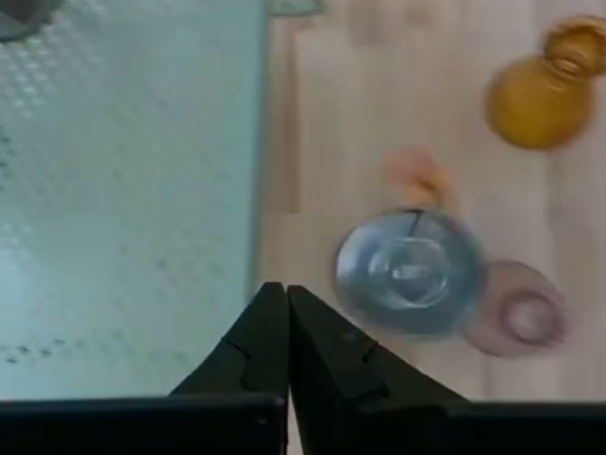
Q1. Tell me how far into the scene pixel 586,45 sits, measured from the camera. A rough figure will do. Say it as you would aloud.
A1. twenty-nine centimetres

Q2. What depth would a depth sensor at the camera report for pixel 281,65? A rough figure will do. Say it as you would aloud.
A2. forty centimetres

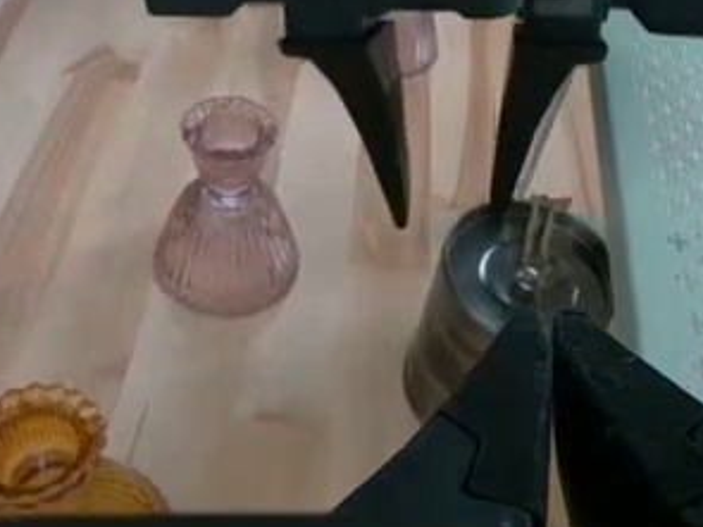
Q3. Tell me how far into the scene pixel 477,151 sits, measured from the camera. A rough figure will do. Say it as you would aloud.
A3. forty-eight centimetres

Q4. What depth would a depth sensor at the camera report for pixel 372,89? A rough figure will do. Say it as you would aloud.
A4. twenty-eight centimetres

